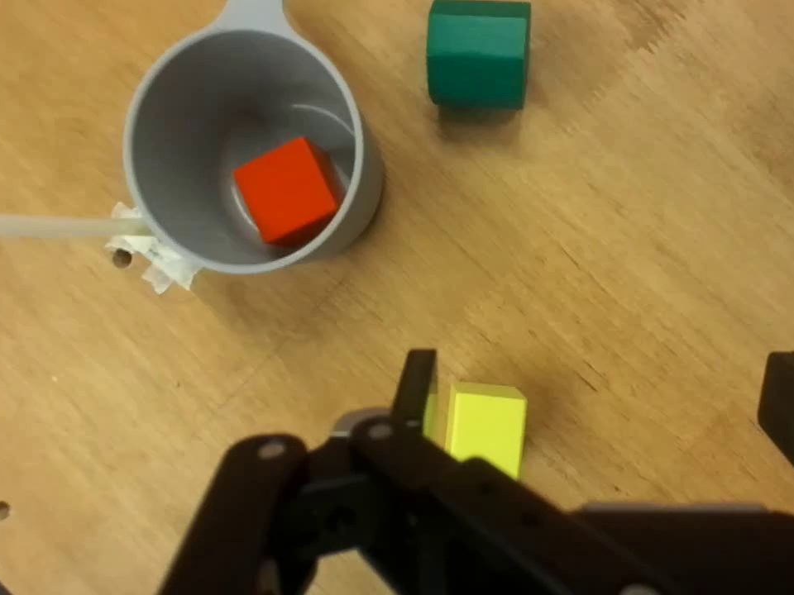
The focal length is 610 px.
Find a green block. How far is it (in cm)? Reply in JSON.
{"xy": [478, 58], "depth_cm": 22.5}
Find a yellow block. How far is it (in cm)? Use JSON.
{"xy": [487, 426], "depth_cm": 23.4}
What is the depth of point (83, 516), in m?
0.279
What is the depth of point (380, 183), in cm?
25.0
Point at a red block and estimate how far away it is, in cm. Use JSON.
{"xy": [285, 190], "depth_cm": 23.6}
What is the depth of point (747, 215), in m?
0.257
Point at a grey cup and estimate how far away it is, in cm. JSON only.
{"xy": [188, 102], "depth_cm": 23.2}
